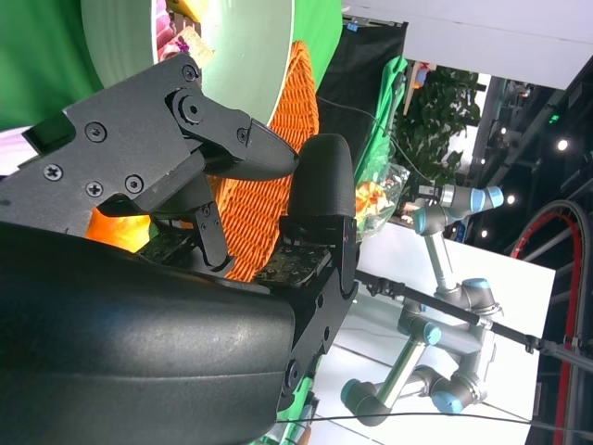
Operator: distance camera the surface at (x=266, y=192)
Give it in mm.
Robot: Somewhere near 509 millimetres.
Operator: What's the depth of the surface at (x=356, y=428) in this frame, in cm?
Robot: Its depth is about 178.3 centimetres.
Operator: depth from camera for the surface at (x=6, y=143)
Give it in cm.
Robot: 21.1 centimetres or so.
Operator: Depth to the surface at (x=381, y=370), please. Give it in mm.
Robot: The depth is 1826 millimetres.
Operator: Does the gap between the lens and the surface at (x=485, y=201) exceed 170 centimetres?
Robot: no
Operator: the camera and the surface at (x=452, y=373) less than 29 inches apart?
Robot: no
